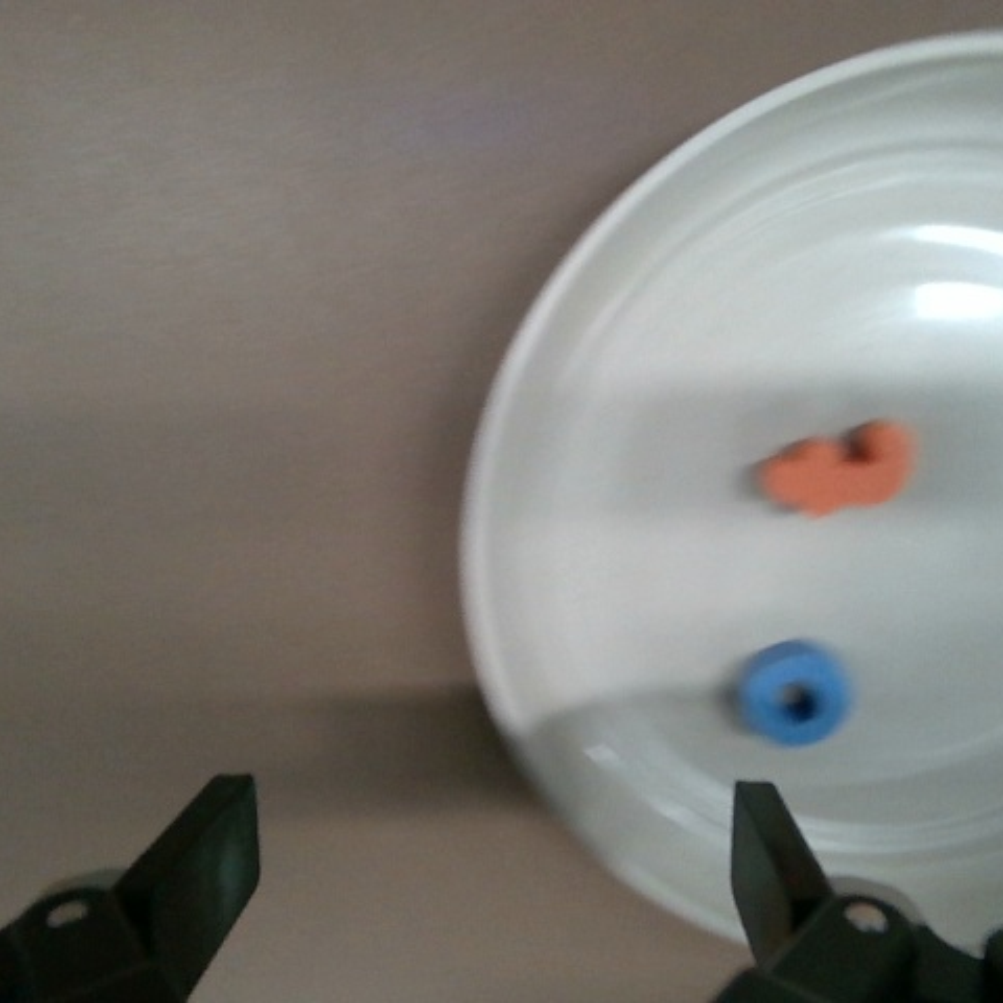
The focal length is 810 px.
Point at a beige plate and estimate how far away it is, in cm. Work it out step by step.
Pixel: (613, 377)
Edge pixels: (838, 65), (838, 876)
Apparent size = 876 - 65 = 811 px
Real size ≈ 18.0 cm
Distance from the camera = focal length * real size / apparent size = 810 * 18.0 / 811 = 18.0 cm
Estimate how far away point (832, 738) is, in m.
0.197
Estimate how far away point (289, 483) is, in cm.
19.3
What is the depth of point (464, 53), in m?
0.169
